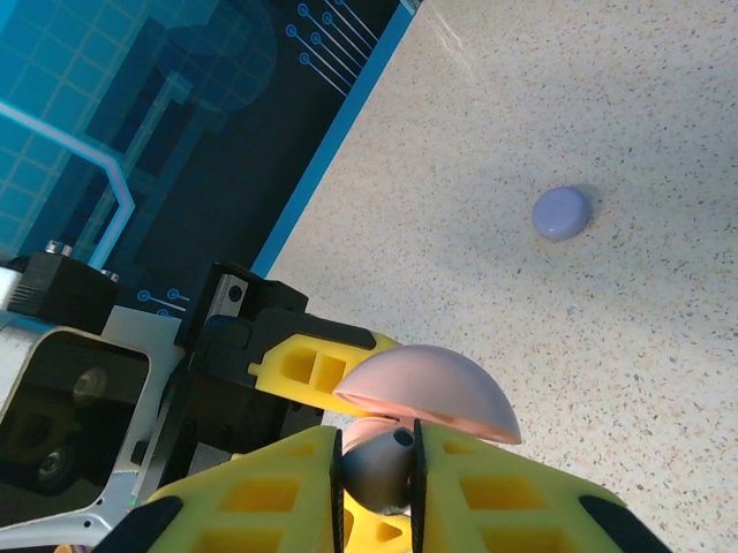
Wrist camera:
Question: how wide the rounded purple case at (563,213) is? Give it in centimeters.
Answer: 5

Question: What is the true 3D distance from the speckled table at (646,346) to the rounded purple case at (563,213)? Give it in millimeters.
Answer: 129

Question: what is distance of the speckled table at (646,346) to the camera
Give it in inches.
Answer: 13

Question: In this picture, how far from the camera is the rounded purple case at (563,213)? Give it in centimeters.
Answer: 39

